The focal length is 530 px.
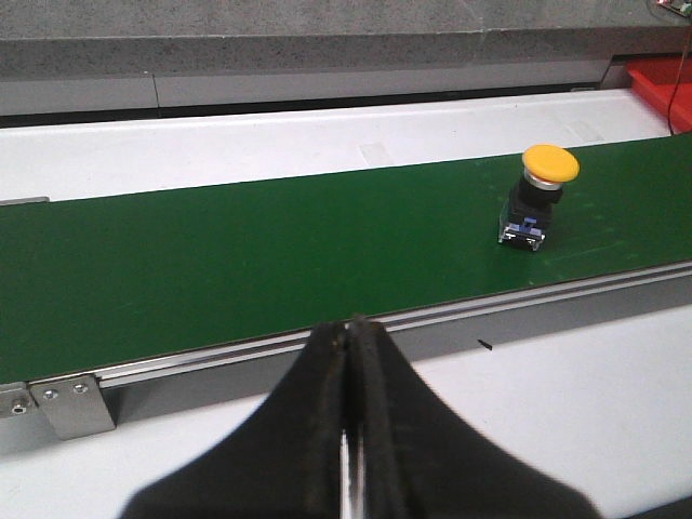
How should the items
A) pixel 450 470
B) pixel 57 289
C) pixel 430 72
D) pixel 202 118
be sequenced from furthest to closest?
1. pixel 430 72
2. pixel 202 118
3. pixel 57 289
4. pixel 450 470

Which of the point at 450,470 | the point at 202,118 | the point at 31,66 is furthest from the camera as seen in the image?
the point at 202,118

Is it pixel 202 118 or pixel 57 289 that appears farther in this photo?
pixel 202 118

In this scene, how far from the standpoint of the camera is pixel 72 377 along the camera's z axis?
0.987ft

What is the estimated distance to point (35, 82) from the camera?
53.3cm

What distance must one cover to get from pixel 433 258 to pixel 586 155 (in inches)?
8.52

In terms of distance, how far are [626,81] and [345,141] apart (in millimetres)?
440

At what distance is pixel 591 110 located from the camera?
0.70 meters

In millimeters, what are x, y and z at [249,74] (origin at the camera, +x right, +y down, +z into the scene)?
(-107, -178, 586)

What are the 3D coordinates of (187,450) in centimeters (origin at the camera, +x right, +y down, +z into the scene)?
(-10.3, 13.9, 34.6)

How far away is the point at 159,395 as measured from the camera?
370 mm

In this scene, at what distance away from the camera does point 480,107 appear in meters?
0.68

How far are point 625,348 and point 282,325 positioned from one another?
0.941 ft

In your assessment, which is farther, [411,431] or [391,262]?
[391,262]

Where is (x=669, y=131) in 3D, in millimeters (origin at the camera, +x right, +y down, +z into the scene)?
(416, -134, 689)

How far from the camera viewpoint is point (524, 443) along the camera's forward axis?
37.2 cm

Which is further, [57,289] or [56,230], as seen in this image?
[56,230]

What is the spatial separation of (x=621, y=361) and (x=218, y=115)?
0.47 meters

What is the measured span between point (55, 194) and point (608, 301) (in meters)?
0.51

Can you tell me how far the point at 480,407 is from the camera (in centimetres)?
38.9

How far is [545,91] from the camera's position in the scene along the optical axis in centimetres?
73.0

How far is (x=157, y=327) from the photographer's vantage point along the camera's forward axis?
327 mm

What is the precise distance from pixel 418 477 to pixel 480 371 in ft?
1.20
